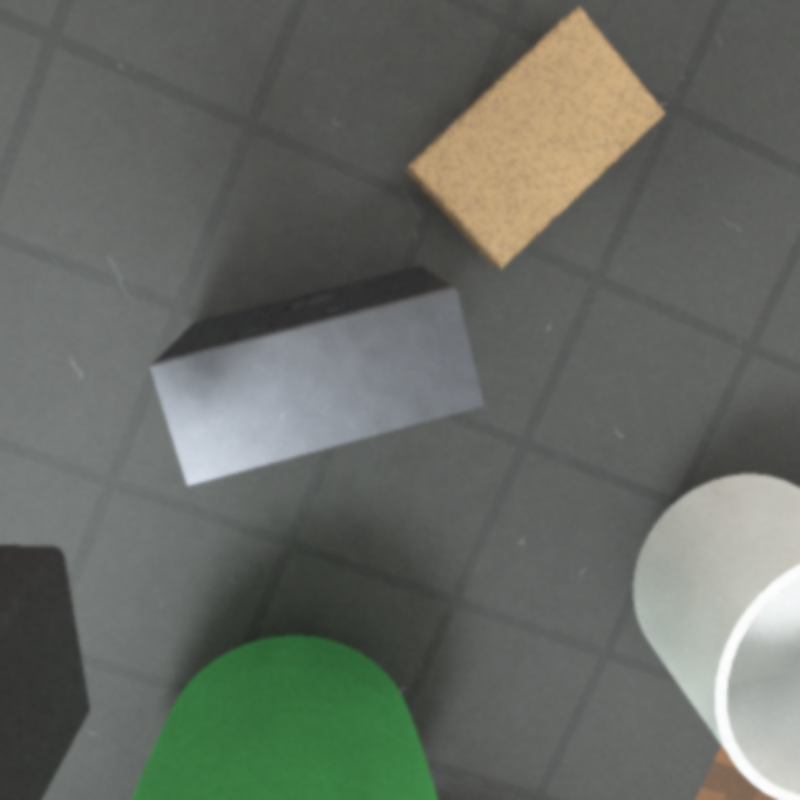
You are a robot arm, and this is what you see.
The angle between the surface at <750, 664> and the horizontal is 0°.
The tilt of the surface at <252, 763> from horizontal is 89°.
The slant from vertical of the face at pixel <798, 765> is 0°.
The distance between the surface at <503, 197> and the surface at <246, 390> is 8 cm.
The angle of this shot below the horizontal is 77°.
